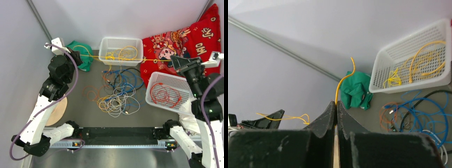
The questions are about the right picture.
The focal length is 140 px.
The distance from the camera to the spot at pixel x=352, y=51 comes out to 820 mm.
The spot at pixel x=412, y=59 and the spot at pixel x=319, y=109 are 677 mm apart.
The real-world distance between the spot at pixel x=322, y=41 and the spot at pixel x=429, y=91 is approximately 602 mm.
